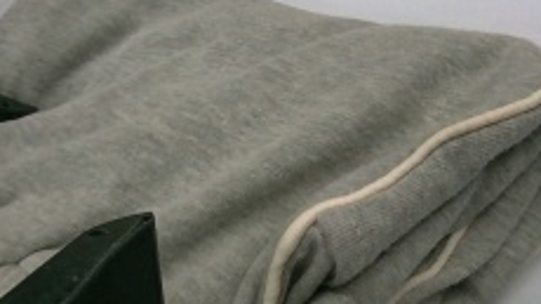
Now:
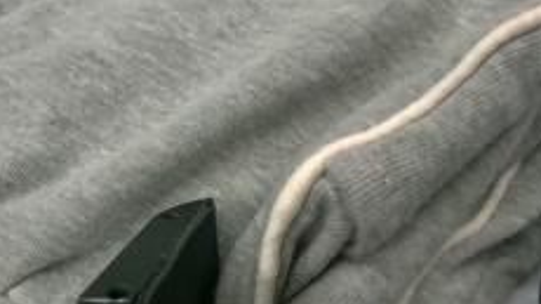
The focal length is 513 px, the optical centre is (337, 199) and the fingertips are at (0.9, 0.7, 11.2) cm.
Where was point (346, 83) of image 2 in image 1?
[338, 162]
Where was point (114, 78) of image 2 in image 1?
[165, 154]
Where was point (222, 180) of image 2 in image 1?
[241, 230]
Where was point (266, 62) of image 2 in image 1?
[279, 146]
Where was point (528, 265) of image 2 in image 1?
out of view
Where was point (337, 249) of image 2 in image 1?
[321, 278]
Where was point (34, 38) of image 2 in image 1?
[100, 118]
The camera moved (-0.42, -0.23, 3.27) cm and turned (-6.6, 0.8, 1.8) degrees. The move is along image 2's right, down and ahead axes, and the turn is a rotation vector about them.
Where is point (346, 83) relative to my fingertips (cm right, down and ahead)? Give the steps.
Same point in image 1: (338, 162)
Lens distortion: small
Without the rotation = (338, 162) rotated by (6.6, -0.8, -1.8) degrees = (329, 102)
Shift in y = 102 - 83 = 19 px
Pixels from centre = 102 - 199 = -97 px
Depth = (focal length * move down - pixels from centre * move ahead) / shift = (513 * (-0.23) - (-97) * 3.27) / 19 = (-117.99 - (-317.19)) / 19 = 199.2 / 19 = 10.5 cm
Right of the camera = (x - centre x) * depth / focal length = (346 - 337) * 10.5 / 513 = 0.2 cm
Down from the camera = (y - centre y) * depth / focal length = (83 - 199) * 10.5 / 513 = -2.4 cm
From the fingertips = (right, down, depth) - fingertips = (0.2, -2.4, 10.5) - (0.9, 0.7, 11.2) = (-0.7, -3.1, -0.7) cm
Between the fingers? no
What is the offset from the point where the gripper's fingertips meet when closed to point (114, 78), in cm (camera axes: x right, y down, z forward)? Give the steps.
Same point in image 1: (165, 154)
Lens distortion: small
Without the rotation = (165, 154) rotated by (6.6, -0.8, -1.8) degrees = (152, 99)
Shift in x = 152 - 114 = 38 px
Pixels from centre = 152 - 337 = -185 px
Depth = (focal length * move right - pixels from centre * move ahead) / shift = (513 * (-0.42) - (-185) * 3.27) / 38 = (-215.46 - (-604.95)) / 38 = 389.49 / 38 = 10.2 cm
Right of the camera = (x - centre x) * depth / focal length = (114 - 337) * 10.2 / 513 = -4.4 cm
Down from the camera = (y - centre y) * depth / focal length = (78 - 199) * 10.2 / 513 = -2.4 cm
From the fingertips = (right, down, depth) - fingertips = (-4.4, -2.4, 10.2) - (0.9, 0.7, 11.2) = (-5.3, -3.1, -1.0) cm
Between the fingers? no
